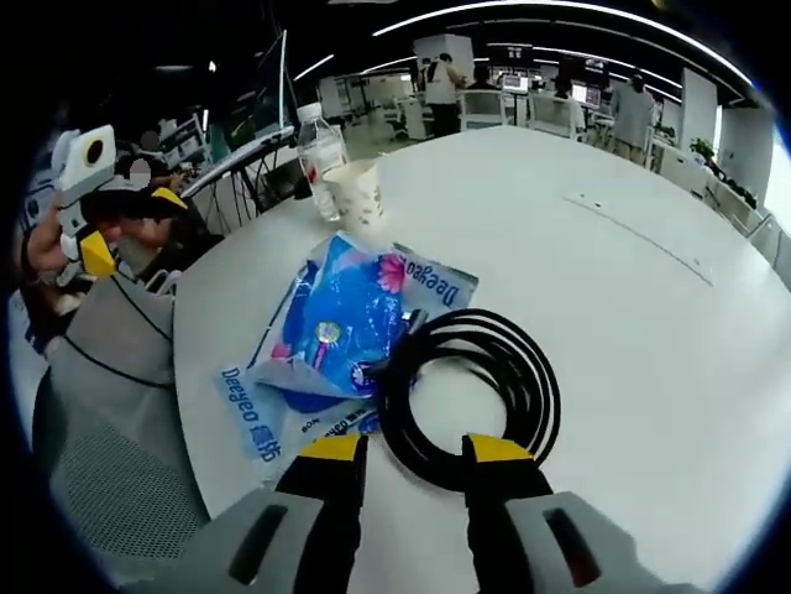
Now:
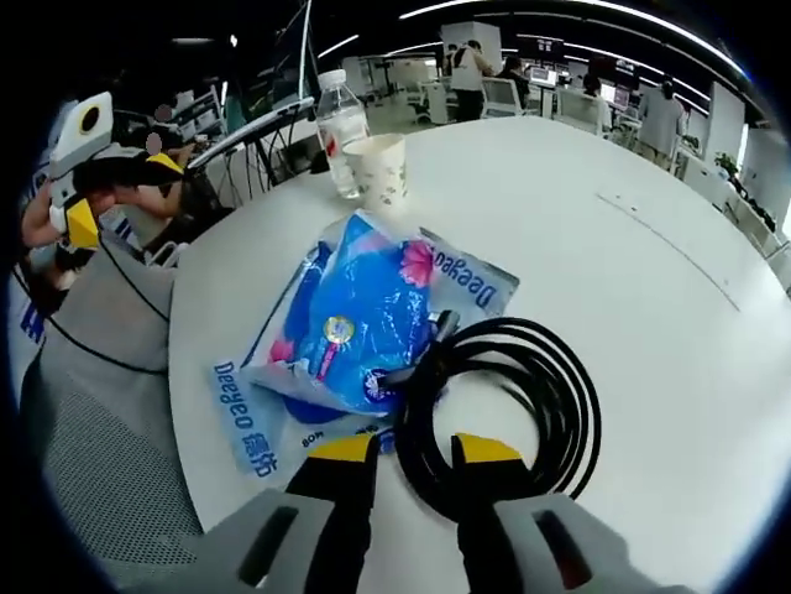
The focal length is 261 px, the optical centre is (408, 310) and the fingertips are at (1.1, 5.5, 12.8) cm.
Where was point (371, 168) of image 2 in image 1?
[348, 194]
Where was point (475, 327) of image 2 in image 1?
[439, 319]
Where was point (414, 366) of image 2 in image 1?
[391, 357]
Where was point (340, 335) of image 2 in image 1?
[329, 337]
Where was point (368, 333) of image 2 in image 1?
[353, 333]
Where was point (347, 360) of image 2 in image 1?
[337, 356]
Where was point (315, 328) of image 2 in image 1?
[308, 332]
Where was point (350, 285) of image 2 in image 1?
[336, 295]
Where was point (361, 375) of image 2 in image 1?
[349, 367]
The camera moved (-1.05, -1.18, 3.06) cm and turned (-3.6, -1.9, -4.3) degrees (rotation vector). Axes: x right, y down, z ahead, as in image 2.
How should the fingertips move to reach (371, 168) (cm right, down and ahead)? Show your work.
Match in image 1: (348, 194)
Lens distortion: too large to triangulate
Estimated depth ~ 22.6 cm
Right of the camera ~ -3.6 cm
Down from the camera ~ -13.8 cm
Offset = (right, down, depth) - fingertips = (-3.6, -13.8, 22.6) - (1.1, 5.5, 12.8) = (-4.7, -19.3, 9.8) cm
Would the fingertips close on that exact spot? no
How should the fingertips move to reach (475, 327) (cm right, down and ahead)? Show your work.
Match in image 1: (439, 319)
Lens distortion: small
Without the rotation = (439, 319) rotated by (3.6, 1.9, 4.3) degrees = (448, 305)
Disparity in x = 448 - 475 = -27 px
Pixels from centre = 448 - 408 = 40 px
Depth = (focal length * move right - pixels from centre * move ahead) / disparity = (261 * (-1.05) - 40 * 3.06) / (-27) = (-274.05 - 122.4) / (-27) = -396.45 / (-27) = 14.7 cm
Right of the camera = (x - centre x) * depth / focal length = (475 - 408) * 14.7 / 261 = 3.8 cm
Down from the camera = (y - centre y) * depth / focal length = (327 - 310) * 14.7 / 261 = 1.0 cm
Offset = (right, down, depth) - fingertips = (3.8, 1.0, 14.7) - (1.1, 5.5, 12.8) = (2.7, -4.5, 1.9) cm
Would the fingertips close on that exact spot? no
